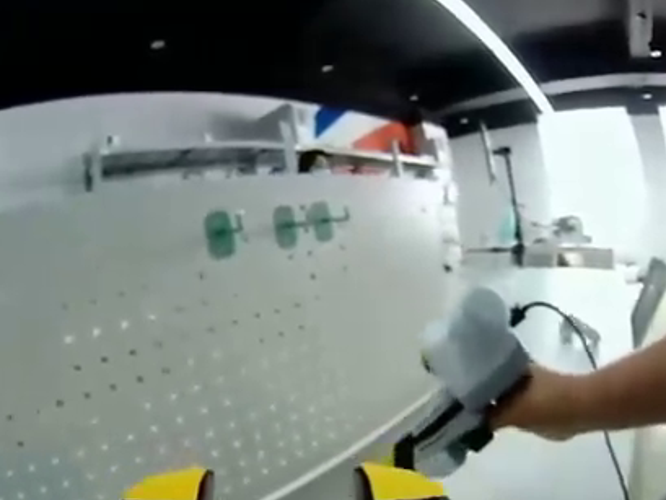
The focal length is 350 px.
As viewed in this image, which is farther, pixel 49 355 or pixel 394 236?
pixel 394 236

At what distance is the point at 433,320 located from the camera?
22.11 inches

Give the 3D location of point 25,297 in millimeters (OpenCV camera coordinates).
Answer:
(-236, 26, 188)

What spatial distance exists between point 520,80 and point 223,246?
4.202m

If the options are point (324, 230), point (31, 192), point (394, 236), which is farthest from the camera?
point (31, 192)

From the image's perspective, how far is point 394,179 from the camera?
0.499m

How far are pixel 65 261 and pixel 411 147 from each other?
16.479 ft

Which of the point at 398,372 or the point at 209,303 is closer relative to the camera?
the point at 209,303

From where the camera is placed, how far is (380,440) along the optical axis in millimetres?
446

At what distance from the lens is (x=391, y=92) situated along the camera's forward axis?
3.737 meters

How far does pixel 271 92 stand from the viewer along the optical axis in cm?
315.8

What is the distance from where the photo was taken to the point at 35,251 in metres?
0.197

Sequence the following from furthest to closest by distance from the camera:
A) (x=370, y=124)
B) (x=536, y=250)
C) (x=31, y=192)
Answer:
(x=370, y=124) > (x=536, y=250) > (x=31, y=192)

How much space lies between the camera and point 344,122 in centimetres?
395.3

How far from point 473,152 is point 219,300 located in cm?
522.0

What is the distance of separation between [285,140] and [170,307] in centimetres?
253.0

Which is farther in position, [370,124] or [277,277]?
[370,124]

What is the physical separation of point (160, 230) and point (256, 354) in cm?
15.5

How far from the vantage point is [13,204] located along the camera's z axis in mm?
1709

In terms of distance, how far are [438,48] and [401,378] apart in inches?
138.62

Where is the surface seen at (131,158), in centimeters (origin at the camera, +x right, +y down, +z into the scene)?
(-131.9, -67.2, 200.3)

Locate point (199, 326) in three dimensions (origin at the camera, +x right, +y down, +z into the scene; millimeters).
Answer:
(-121, 68, 292)

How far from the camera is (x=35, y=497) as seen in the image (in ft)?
0.514
